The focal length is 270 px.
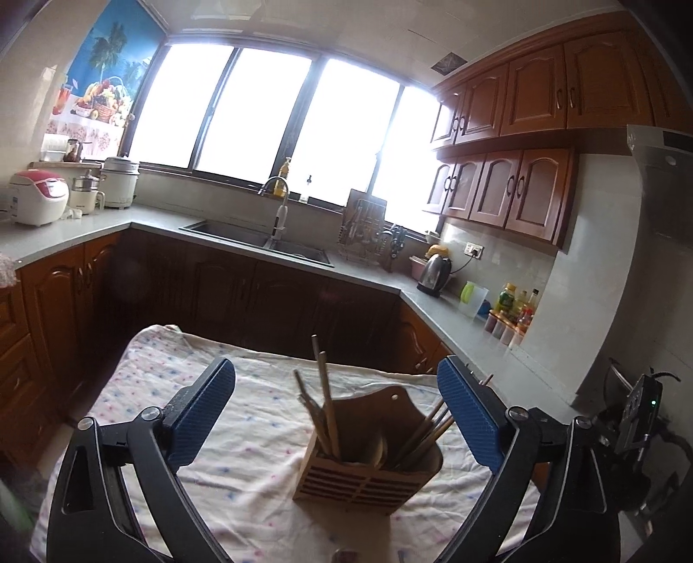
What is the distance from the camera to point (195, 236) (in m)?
1.13

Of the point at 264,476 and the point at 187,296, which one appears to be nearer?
the point at 264,476

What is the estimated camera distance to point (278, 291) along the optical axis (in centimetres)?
125.9

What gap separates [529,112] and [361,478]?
4.518 feet

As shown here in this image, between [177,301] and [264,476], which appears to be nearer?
[264,476]

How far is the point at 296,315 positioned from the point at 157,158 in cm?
165.7

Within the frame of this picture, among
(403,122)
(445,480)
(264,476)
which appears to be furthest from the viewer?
(403,122)

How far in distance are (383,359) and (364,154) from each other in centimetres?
144.5

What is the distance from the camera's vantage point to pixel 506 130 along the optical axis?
2.941 ft

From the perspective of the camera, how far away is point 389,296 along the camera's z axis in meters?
1.33

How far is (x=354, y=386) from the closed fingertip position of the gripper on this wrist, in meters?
0.45

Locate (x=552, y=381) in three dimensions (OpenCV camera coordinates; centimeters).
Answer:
(77.1, 34.3, 65.7)

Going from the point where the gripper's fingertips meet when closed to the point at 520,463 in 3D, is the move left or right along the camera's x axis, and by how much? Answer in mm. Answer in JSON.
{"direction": "right", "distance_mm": 50}

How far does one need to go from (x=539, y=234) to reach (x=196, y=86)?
2.38 m

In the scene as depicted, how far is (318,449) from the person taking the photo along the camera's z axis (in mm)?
234

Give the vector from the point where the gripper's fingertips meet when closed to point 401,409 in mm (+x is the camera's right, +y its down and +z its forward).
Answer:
(80, 112, 152)

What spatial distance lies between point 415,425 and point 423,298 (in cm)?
109.8

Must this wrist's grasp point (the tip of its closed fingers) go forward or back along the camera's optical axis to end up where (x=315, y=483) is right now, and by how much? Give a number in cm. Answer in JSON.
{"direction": "forward", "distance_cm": 11.7}

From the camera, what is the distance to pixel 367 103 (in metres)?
1.70

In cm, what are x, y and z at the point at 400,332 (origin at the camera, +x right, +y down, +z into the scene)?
(31.9, 22.8, 123.3)

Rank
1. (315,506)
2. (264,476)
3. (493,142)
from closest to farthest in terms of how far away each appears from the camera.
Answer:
1. (315,506)
2. (264,476)
3. (493,142)

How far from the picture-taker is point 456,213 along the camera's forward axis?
1428 mm

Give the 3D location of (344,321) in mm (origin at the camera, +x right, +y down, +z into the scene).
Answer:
(54, 189, 1351)

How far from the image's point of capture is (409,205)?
197.7 cm

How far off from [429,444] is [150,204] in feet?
6.74

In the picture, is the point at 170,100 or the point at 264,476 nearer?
the point at 264,476

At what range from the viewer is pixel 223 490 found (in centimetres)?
24.0
